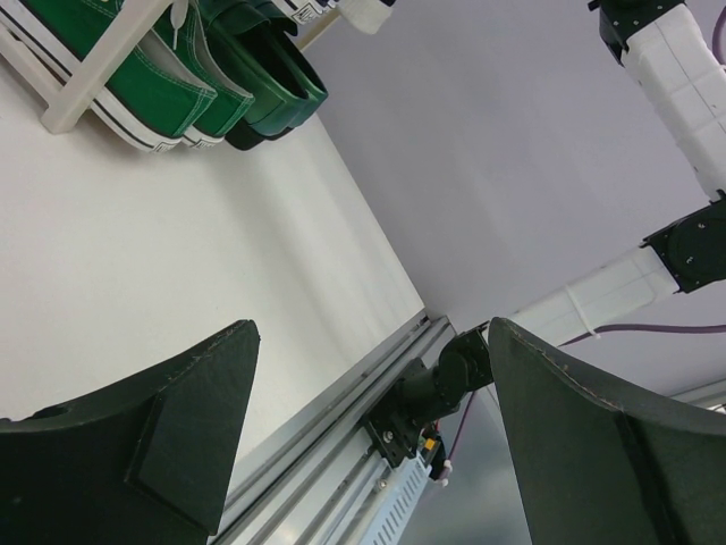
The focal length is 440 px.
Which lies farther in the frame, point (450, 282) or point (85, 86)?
point (450, 282)

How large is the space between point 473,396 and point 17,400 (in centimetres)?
68.1

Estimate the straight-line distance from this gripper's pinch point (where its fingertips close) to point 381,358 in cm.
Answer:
47.9

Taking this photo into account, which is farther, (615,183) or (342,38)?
(342,38)

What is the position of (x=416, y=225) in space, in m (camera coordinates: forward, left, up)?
(0.841, -0.091, 0.091)

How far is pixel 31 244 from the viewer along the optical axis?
0.296m

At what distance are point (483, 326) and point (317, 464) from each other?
0.788ft

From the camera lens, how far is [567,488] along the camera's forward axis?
0.287 ft

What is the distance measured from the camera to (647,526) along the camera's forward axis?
6.6cm

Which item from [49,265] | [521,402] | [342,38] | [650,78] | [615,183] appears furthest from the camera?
[342,38]

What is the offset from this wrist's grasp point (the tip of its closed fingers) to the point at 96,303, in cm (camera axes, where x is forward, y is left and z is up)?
(16.5, 19.5, -0.3)

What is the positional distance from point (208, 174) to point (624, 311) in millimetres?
454

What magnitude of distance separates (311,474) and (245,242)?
0.246 meters

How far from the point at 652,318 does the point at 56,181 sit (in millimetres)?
839

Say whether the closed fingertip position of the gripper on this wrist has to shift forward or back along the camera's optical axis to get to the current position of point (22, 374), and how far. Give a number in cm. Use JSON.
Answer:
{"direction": "forward", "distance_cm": 10.9}

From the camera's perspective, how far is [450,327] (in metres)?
0.859

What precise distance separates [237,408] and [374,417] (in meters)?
0.403

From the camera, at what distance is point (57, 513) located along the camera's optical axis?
0.061 m

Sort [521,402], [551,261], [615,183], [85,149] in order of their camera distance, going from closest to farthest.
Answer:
[521,402] < [85,149] < [615,183] < [551,261]

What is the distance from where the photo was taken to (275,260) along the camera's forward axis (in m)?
0.511

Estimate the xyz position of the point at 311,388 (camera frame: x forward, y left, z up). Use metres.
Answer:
(0.460, 0.060, -0.120)

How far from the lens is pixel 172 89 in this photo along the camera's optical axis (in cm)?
35.5

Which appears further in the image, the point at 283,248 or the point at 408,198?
the point at 408,198

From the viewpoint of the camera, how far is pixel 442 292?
2.803 feet

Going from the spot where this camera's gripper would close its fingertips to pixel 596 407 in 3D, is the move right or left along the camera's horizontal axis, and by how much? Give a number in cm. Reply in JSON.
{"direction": "right", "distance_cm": 3.9}

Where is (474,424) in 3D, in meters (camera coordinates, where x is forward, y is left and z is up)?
(0.739, -0.177, -0.252)

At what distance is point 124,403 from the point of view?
79 mm
